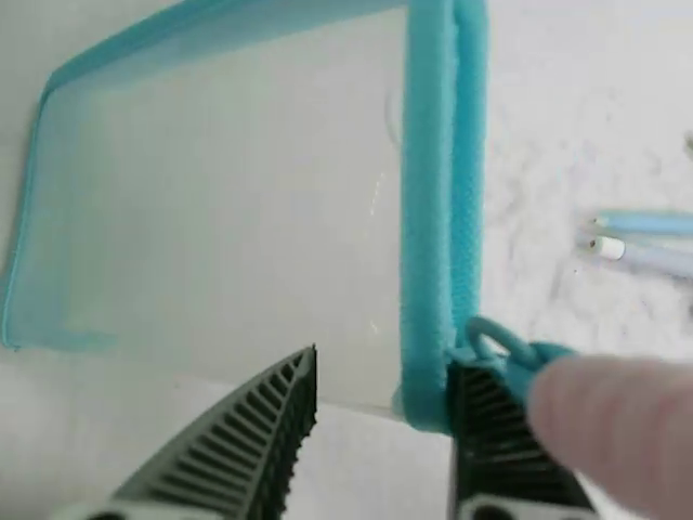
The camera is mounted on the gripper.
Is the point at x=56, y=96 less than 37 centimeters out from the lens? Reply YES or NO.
YES

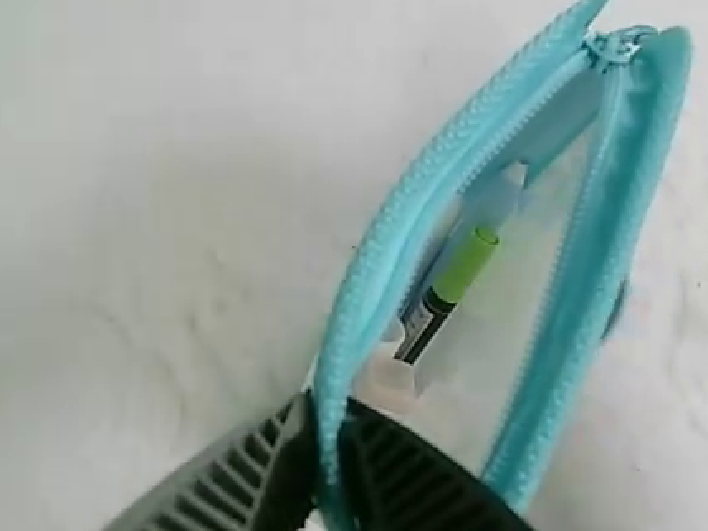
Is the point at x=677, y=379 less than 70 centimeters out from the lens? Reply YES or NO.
YES

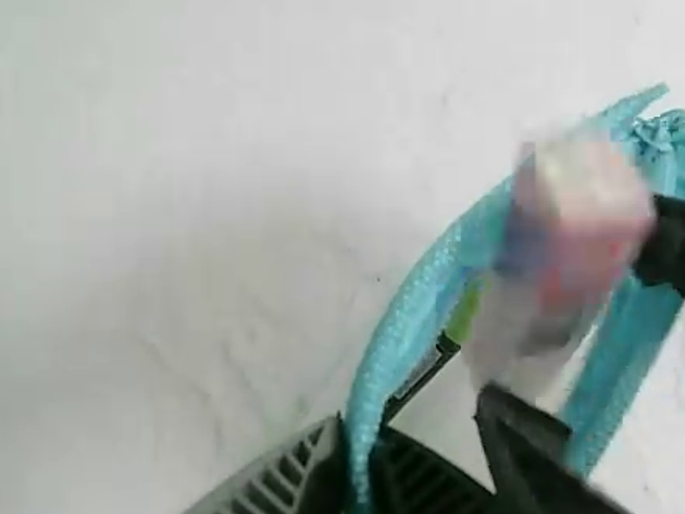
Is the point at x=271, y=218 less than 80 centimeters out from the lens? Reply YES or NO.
YES

